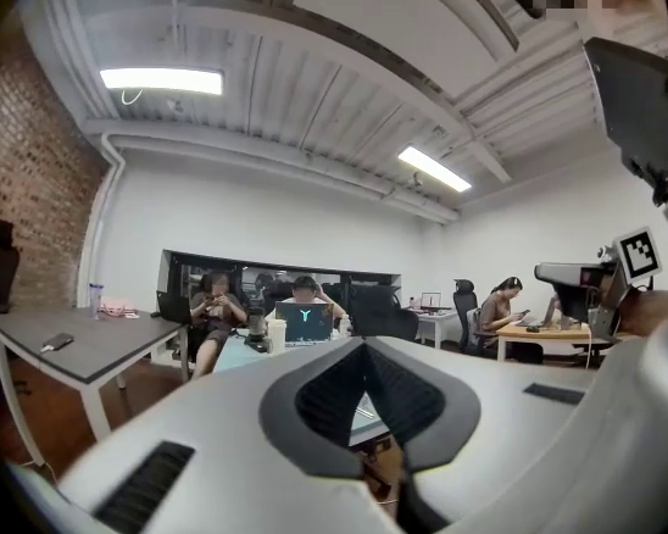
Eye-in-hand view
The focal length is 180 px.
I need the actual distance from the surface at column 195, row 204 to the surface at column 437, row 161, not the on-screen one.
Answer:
2.78 m
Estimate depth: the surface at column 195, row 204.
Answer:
1.92 m
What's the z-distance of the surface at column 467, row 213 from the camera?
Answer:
2.65 m
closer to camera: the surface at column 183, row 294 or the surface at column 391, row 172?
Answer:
the surface at column 183, row 294
